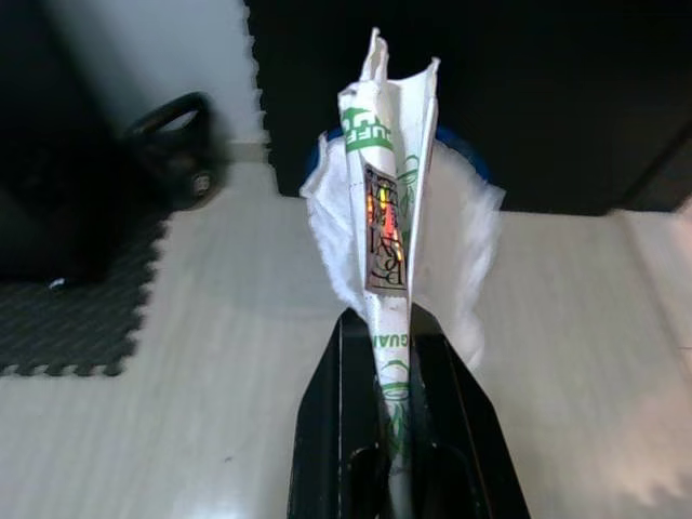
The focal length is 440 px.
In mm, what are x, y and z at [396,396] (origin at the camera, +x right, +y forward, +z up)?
(9, 75, -24)

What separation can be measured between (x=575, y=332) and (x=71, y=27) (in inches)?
45.94

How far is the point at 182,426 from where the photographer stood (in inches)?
30.72

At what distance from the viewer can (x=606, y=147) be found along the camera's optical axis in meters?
0.884

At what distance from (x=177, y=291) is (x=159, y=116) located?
35.7cm

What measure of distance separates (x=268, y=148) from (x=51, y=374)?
0.605m

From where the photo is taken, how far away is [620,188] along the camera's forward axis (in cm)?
99.5

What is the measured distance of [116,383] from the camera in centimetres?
82.4

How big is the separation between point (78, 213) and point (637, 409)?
3.762 feet

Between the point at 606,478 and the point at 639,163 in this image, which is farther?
the point at 639,163

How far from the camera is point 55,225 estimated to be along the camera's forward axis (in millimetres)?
813

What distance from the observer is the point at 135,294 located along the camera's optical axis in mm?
900

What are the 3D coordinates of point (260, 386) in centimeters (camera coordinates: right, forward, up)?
(-16.2, 81.9, -24.9)

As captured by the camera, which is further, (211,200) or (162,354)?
(211,200)

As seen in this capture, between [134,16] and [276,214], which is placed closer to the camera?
[134,16]

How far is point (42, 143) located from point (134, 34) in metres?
0.274

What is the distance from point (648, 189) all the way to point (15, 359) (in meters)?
1.380

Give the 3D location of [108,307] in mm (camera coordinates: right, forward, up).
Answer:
(-483, 883, -109)

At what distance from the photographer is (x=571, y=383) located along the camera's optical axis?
0.831 m

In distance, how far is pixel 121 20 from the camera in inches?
32.91

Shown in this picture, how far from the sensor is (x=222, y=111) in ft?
3.265
